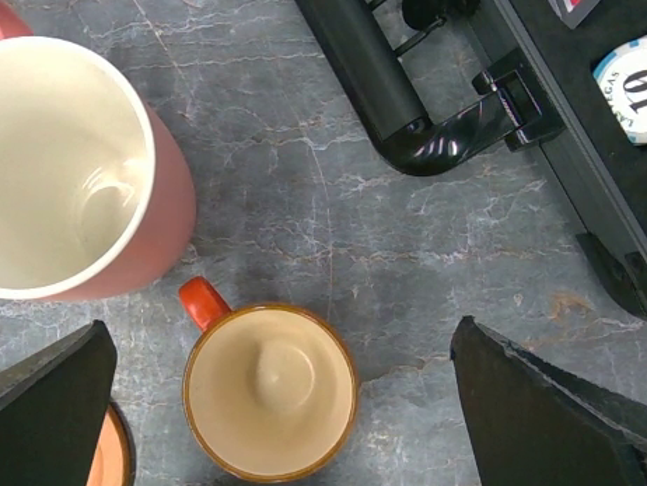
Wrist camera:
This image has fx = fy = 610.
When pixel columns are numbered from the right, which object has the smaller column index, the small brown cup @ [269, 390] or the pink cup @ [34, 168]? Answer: the small brown cup
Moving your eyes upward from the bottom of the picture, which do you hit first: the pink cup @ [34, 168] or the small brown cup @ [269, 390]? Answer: the small brown cup
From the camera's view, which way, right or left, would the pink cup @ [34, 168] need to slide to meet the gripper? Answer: right
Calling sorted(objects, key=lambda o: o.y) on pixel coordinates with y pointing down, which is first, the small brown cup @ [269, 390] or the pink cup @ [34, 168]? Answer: the pink cup
